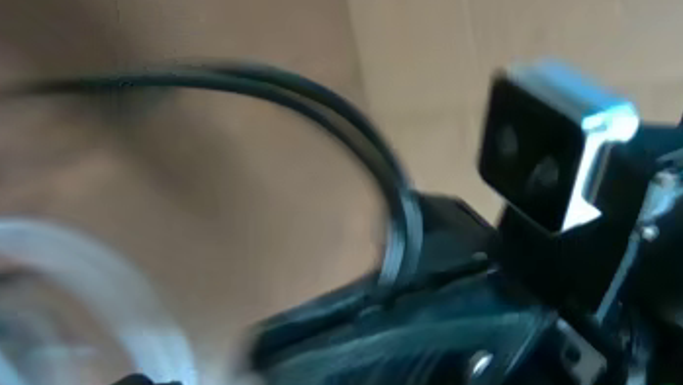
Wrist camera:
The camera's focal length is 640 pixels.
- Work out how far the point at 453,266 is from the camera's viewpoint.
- approx. 19.7 cm
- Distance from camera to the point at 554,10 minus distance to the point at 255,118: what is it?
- approx. 17.1 cm
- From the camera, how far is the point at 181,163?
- approx. 52.1 cm
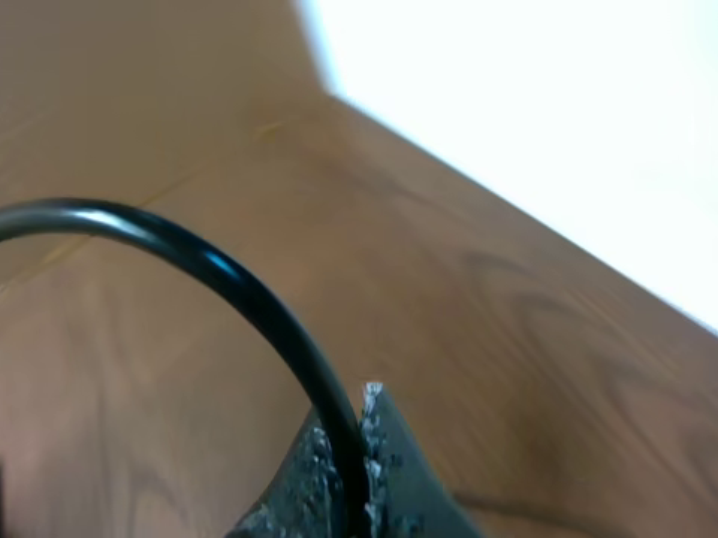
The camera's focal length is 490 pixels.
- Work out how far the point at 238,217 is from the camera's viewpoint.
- approx. 80.0 cm
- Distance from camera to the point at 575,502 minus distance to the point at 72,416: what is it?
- approx. -20.8 cm
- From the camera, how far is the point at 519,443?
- approx. 46.6 cm
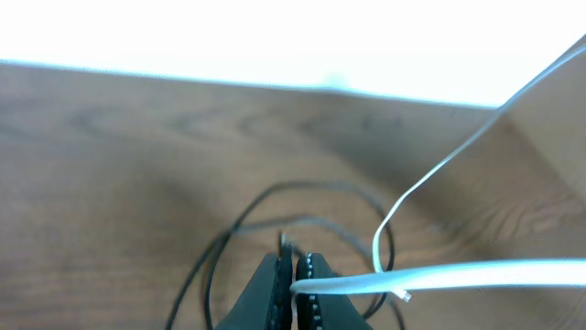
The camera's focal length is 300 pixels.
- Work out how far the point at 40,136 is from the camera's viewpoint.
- approx. 32.6 cm
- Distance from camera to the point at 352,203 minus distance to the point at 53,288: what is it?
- approx. 18.4 cm
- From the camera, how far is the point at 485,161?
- approx. 65.2 cm
